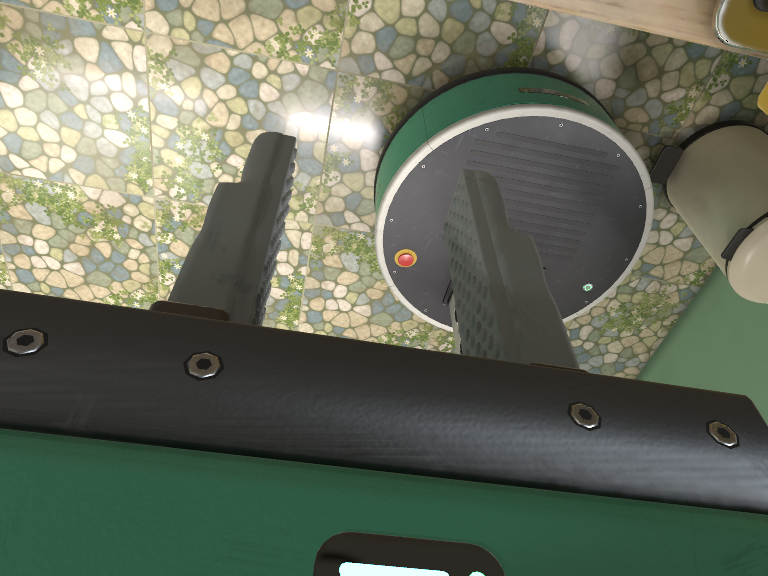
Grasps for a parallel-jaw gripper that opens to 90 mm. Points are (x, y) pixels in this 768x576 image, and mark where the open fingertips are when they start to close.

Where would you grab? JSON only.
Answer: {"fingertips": [[393, 258], [418, 256]]}

